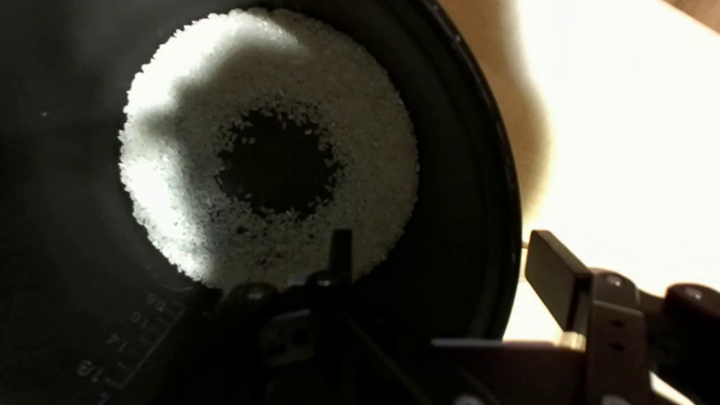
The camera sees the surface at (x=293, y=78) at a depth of 264 millimetres.
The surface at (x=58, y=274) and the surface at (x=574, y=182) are 318 millimetres apart.
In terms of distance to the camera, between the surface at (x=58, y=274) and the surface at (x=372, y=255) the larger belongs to the surface at (x=372, y=255).
